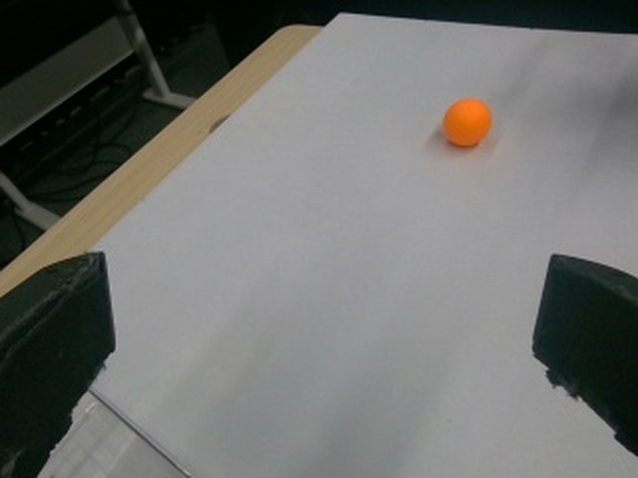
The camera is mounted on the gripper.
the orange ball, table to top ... 3.8 cm
